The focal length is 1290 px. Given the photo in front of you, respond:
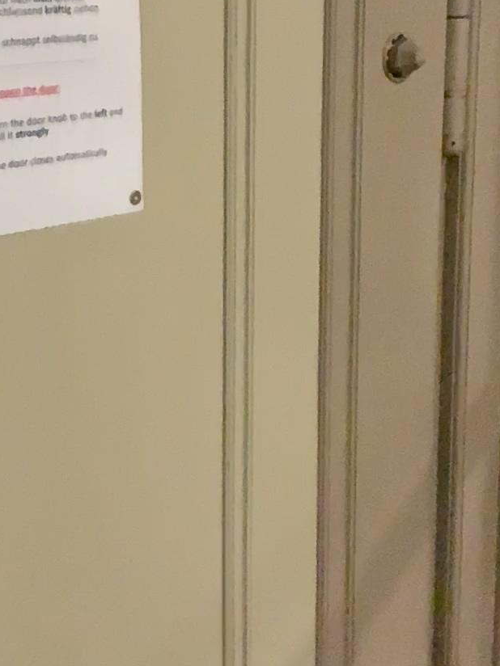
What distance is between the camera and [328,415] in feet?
5.03

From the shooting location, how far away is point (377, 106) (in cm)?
151

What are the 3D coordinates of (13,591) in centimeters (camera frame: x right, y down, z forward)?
(-24, 26, 130)

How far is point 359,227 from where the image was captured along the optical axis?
4.99ft

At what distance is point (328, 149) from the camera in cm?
143

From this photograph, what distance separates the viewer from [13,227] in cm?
121

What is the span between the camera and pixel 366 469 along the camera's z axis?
1634 millimetres

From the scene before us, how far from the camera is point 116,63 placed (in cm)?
125

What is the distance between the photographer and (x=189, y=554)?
1.47 metres

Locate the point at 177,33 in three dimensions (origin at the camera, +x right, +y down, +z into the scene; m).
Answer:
(-0.07, -0.31, 1.30)

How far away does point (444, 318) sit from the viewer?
5.70 feet
